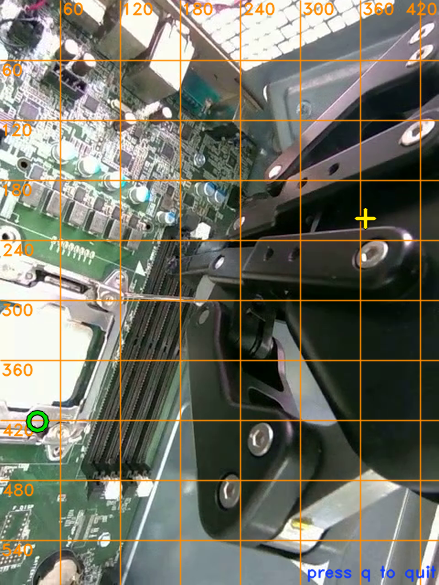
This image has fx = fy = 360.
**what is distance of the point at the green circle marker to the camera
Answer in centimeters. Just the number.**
16.9

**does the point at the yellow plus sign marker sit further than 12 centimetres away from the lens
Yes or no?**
no

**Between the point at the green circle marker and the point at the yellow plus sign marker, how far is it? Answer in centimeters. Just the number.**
16.7

